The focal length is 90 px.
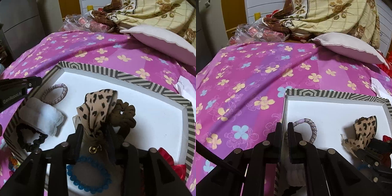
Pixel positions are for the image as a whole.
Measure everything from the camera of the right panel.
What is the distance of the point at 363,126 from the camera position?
115 millimetres

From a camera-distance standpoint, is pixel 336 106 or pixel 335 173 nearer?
pixel 335 173

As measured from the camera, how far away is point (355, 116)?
18.3 cm

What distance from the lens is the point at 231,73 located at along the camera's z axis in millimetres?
276

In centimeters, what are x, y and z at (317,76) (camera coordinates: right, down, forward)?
(7.1, -6.4, 26.7)

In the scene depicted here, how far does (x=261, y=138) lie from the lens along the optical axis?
5.90 inches

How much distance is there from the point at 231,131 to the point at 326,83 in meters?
0.264

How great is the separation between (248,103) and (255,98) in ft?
0.071

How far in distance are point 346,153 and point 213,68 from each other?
1.861 feet

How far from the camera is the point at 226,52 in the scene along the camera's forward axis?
1.213ft

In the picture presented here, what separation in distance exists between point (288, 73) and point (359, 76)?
287 millimetres

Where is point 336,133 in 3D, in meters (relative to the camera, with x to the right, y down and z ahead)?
(0.085, 0.068, 0.159)

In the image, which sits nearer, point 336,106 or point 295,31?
point 336,106

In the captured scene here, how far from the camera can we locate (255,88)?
0.662ft

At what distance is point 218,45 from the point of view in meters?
0.856

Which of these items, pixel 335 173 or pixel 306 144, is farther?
pixel 306 144

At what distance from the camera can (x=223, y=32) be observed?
720 millimetres
